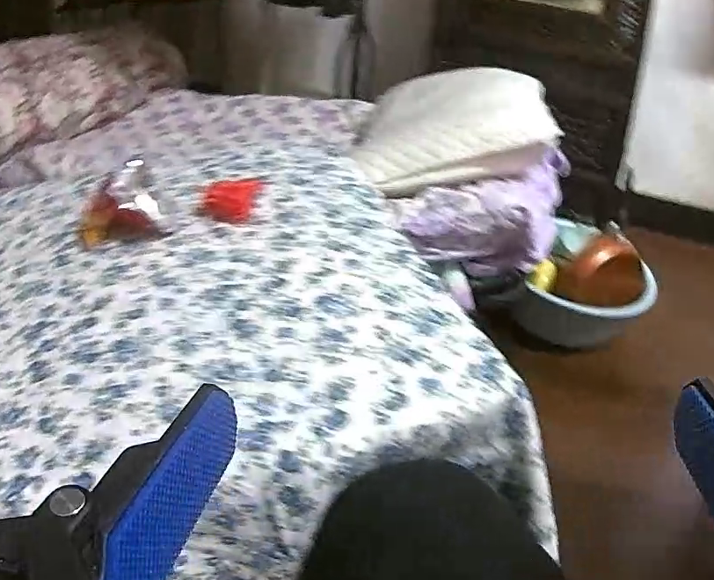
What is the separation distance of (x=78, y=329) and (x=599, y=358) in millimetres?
1051

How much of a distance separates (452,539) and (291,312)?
0.208 m

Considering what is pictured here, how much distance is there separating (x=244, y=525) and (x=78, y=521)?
0.268 meters

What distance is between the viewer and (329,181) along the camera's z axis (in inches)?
24.18

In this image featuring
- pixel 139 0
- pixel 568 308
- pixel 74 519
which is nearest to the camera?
pixel 74 519

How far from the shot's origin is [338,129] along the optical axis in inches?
52.61

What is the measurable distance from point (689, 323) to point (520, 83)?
75.2 cm

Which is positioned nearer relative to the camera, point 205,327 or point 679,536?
point 205,327

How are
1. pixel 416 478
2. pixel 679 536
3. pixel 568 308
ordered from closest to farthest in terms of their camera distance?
pixel 416 478, pixel 679 536, pixel 568 308

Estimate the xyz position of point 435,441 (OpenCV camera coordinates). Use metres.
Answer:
(0.048, 0.099, 0.341)

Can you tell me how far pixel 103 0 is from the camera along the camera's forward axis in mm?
1756

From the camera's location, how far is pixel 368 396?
34.6 cm

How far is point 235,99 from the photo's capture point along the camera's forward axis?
151.8 cm

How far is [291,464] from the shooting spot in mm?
308

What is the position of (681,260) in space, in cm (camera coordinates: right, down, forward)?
(99.3, -7.6, 146.0)

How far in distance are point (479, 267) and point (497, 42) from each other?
0.848 m

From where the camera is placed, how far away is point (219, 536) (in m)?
0.308

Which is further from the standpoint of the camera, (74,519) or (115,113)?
(115,113)

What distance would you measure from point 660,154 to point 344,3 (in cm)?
107.8

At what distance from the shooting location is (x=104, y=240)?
501mm

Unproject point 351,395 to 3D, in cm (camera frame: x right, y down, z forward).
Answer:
(-0.5, 6.8, 34.6)

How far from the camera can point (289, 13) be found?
165.8 cm

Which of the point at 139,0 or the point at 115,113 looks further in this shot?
the point at 139,0
